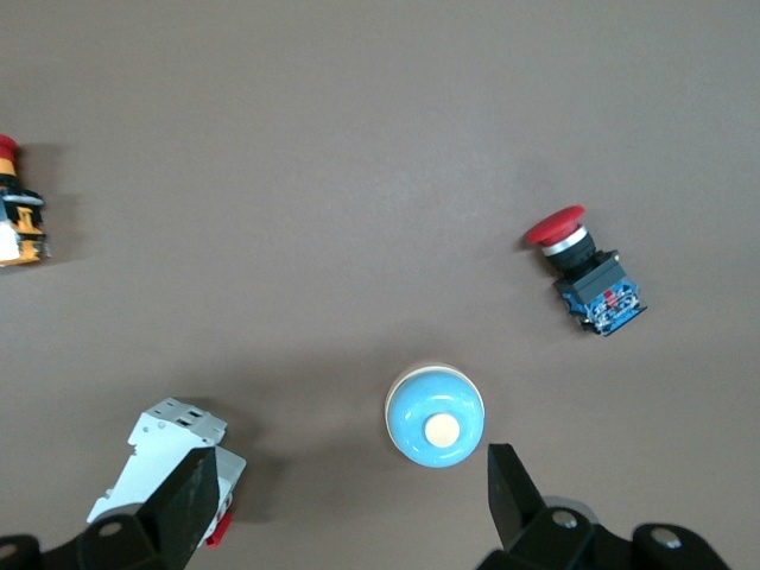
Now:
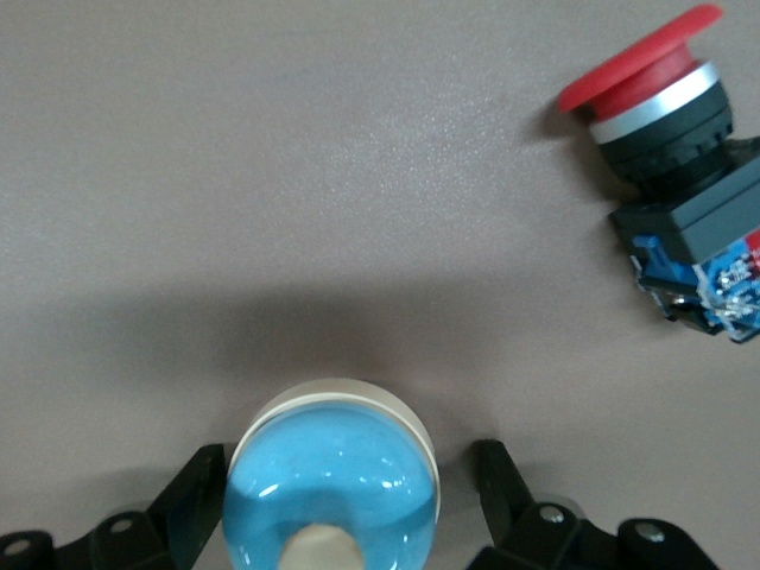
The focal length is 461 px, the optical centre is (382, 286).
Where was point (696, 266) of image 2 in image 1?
[585, 305]
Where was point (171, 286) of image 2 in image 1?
[355, 321]
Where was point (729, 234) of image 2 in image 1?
[596, 292]
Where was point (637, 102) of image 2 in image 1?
[559, 241]
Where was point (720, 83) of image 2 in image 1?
[588, 233]
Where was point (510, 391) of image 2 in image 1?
[513, 366]
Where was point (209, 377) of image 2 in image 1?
[371, 363]
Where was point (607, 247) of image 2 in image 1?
[553, 297]
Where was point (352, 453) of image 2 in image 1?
[448, 387]
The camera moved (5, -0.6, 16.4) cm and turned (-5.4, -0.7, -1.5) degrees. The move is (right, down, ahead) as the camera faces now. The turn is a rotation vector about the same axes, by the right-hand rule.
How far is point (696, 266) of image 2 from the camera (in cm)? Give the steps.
In image 1: (585, 305)
Lens distortion: small
Corrected for the turn = (585, 305) rotated by (5.4, 0.7, 1.5) degrees = (592, 267)
Parallax in x = 592 − 696 = -104 px
Pixels from centre = 592 − 382 = 210 px
Depth = (focal length × move right − pixels from centre × move ahead) / parallax = (461 × 5 − 210 × 16.4) / (-104) = (2305 − 3444) / (-104) = -1139 / (-104) = 11.0 cm
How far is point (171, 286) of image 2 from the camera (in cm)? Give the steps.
In image 1: (355, 321)
Lens distortion: small
Corrected for the turn = (355, 321) rotated by (5.4, 0.7, 1.5) degrees = (360, 277)
Parallax in x = 360 − 171 = 189 px
Pixels from centre = 360 − 382 = -22 px
Depth = (focal length × move right − pixels from centre × move ahead) / parallax = (461 × 5 − (-22) × 16.4) / 189 = (2305 − (-360.8)) / 189 = 2665.8 / 189 = 14.1 cm
